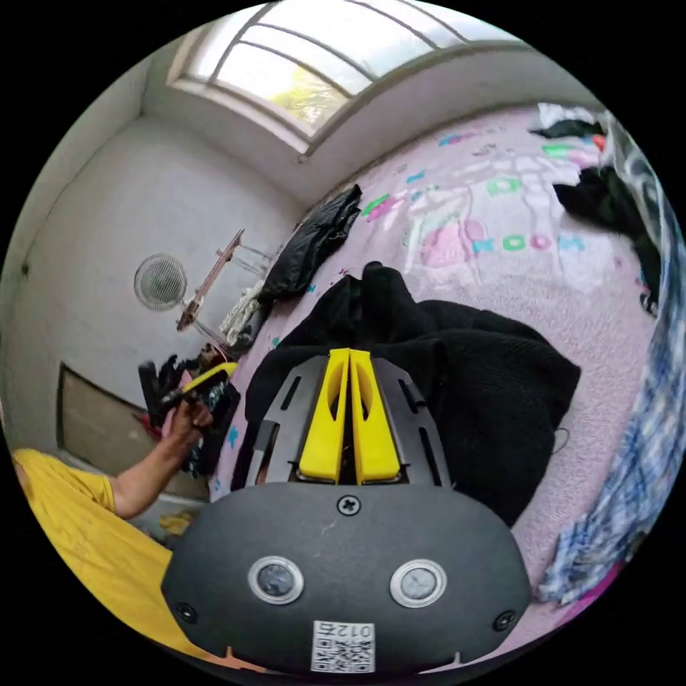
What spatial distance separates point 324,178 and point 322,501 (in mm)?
2231

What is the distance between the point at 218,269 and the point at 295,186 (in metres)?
1.430

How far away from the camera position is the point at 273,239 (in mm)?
1790

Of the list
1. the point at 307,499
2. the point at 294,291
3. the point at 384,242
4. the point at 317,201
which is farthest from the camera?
the point at 317,201

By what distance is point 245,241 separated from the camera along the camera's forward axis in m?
1.598

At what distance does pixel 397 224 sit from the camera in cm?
48.8

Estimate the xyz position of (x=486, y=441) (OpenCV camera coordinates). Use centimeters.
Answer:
(10.0, 6.6, 11.0)

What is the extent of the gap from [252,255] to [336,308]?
67.23 inches

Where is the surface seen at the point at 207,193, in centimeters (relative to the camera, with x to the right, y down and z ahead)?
(-126.3, -142.7, 124.5)

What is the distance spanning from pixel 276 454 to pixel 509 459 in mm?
144

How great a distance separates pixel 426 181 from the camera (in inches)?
19.33

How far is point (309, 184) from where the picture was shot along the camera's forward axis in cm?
161.8

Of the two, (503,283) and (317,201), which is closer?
(503,283)

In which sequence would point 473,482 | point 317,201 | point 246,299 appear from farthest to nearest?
point 317,201
point 246,299
point 473,482

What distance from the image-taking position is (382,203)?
24.99 inches

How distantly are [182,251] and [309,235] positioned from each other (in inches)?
53.30

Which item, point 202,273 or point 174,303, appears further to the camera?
point 202,273

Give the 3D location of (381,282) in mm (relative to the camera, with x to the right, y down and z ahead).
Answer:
(59, -104, 303)

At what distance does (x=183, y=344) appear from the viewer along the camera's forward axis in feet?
4.398

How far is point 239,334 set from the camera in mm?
924

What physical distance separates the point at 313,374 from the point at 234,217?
6.970 ft

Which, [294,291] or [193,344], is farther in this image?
[193,344]

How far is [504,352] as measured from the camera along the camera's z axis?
0.130m
